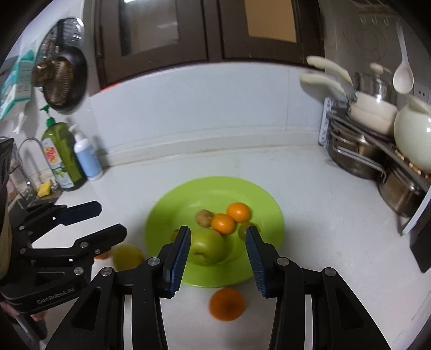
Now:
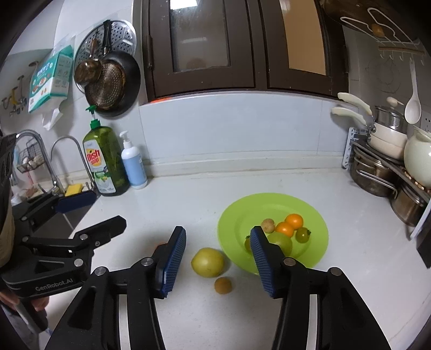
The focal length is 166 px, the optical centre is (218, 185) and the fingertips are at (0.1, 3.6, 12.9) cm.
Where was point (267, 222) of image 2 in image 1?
[201, 215]
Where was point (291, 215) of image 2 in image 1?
[235, 204]
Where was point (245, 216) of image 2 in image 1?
[183, 206]
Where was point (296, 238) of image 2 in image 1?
[239, 235]
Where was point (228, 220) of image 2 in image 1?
[162, 211]
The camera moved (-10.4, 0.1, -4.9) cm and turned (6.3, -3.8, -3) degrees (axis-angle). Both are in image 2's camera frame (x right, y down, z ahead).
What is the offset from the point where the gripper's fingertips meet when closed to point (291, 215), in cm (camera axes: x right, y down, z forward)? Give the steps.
Match in image 1: (235, 204)
Lens distortion: too large to triangulate
Depth ~ 30.0 cm
Right of the camera ~ 14.4 cm
Down from the camera ~ 5.9 cm
Offset = (right, down, depth) - fingertips = (14.4, 5.9, 30.0) - (0.1, 3.6, 12.9) = (14.3, 2.3, 17.1) cm
Between the fingers? no
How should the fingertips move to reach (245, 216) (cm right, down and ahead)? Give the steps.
Match in image 1: (183, 206)
Lens distortion: small
Corrected for the turn = (183, 206) rotated by (-6.3, 3.8, 3) degrees = (192, 223)
Shift in x = 192 - 245 = -53 px
Pixels from centre = 192 - 218 = -26 px
Depth = (focal length * move right - pixels from centre * move ahead) / shift = (166 * (-10.4) - (-26) * (-4.9)) / (-53) = (-1726.4 - 127.4) / (-53) = -1853.8 / (-53) = 35.0 cm
Right of the camera ~ 5.9 cm
Down from the camera ~ 6.9 cm
Offset = (right, down, depth) - fingertips = (5.9, 6.9, 35.0) - (0.1, 3.6, 12.9) = (5.8, 3.3, 22.1) cm
Between the fingers? no
